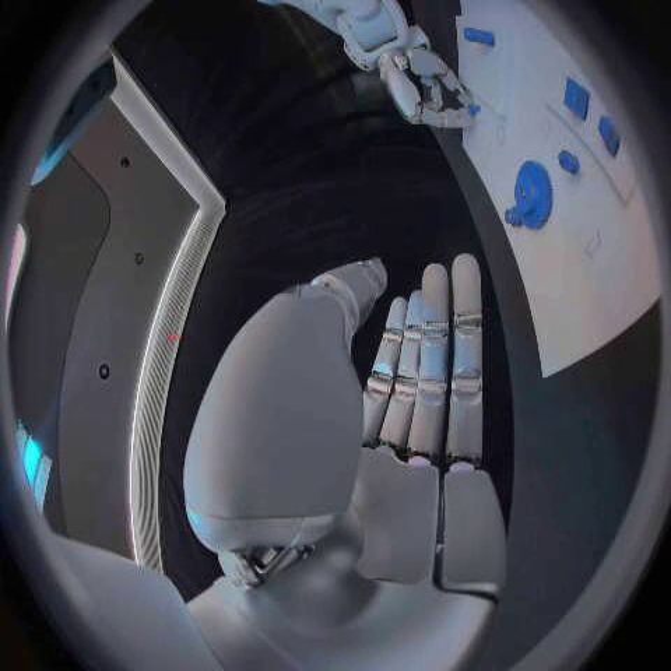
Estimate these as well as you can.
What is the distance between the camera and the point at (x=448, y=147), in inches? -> Looks like 12.8 in.
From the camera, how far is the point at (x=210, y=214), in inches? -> Close to 51.3 in.
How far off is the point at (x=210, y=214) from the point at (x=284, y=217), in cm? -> Around 93.2 cm.
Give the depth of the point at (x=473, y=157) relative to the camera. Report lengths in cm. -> Roughly 22.3 cm.
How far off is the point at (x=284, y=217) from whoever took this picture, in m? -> Approximately 0.963 m.
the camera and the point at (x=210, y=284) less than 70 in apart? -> yes
